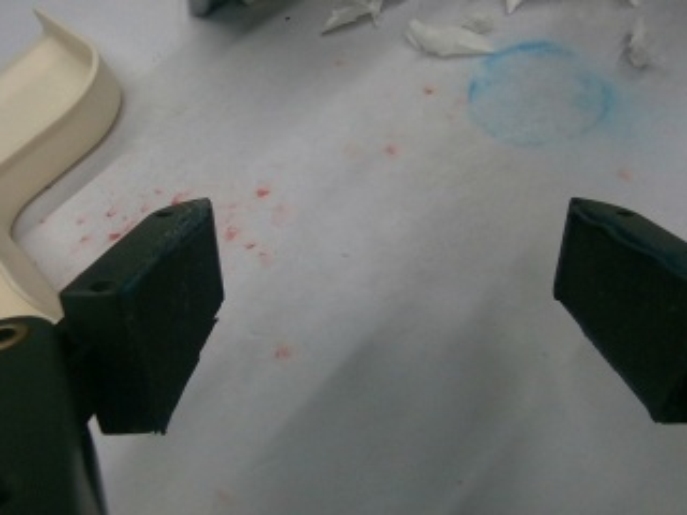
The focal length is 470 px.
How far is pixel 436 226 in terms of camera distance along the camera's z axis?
0.138 metres

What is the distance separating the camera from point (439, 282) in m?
0.129

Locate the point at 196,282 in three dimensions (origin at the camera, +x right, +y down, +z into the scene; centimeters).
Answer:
(-2.9, 0.5, 9.3)

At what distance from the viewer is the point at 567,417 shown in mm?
105

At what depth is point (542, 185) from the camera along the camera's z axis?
0.447 ft

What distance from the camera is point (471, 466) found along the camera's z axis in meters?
0.105

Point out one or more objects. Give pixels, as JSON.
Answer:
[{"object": "faint blue ring", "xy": [539, 93]}]

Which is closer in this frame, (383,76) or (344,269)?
(344,269)

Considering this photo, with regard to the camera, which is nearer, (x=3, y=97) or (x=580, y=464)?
(x=580, y=464)

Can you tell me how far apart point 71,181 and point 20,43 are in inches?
5.02

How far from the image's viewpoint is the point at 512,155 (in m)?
0.144

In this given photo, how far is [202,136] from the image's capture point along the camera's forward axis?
0.183 m

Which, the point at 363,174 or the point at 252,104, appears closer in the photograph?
the point at 363,174

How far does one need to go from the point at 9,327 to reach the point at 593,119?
15.8cm

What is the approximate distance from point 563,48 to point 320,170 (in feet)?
0.317

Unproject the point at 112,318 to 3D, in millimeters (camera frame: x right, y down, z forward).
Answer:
(-34, 9, 70)

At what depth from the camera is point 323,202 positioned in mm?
153

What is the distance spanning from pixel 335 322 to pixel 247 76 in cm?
11.9
